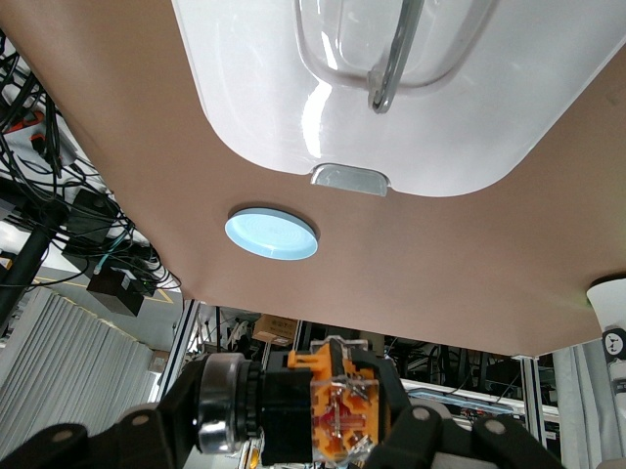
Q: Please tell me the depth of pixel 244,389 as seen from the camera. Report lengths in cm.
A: 13 cm from the camera.
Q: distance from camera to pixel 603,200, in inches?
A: Roughly 20 in from the viewpoint.
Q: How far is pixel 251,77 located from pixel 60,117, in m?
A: They're about 0.48 m apart.
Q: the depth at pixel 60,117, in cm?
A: The camera is 57 cm from pixel 60,117.
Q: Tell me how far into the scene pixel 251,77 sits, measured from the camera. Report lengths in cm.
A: It's roughly 24 cm from the lens.
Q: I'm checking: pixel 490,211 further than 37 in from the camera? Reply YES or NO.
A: NO
